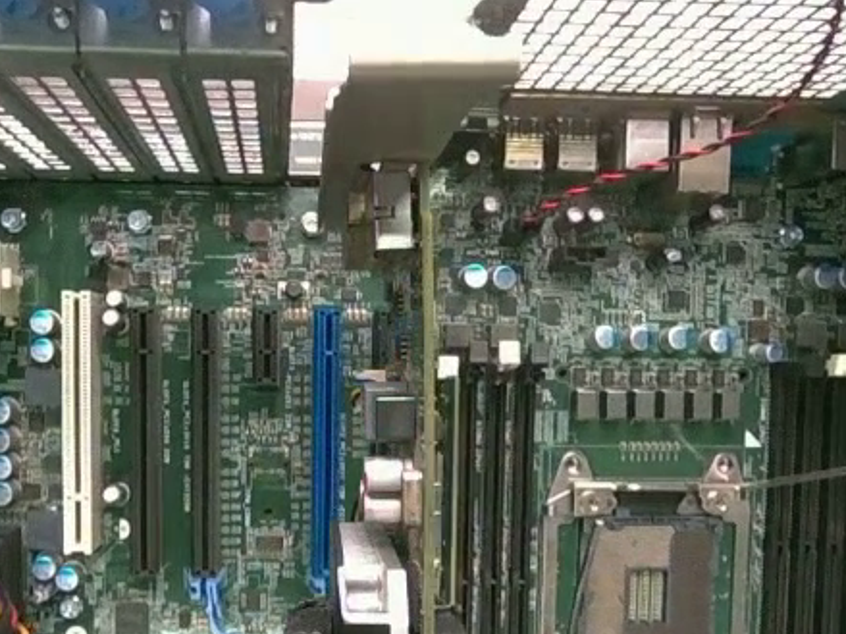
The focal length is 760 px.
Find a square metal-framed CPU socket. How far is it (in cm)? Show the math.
Position in the image: (650, 586)
Endpoints: (539, 580), (748, 583)
Size in pixels = sqrt((748 - 539)^2 + (583 - 580)^2) = 209 px
Physical size: about 7.7 cm
Distance from the camera = focal length * physical size / size in pixels = 760 * 7.7 / 209 = 28.0 cm
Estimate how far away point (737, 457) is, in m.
0.27
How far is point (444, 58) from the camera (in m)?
0.10
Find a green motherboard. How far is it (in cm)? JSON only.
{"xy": [232, 490], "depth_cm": 26.2}
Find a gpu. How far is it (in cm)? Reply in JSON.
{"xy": [380, 625], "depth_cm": 12.5}
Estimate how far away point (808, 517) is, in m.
0.27
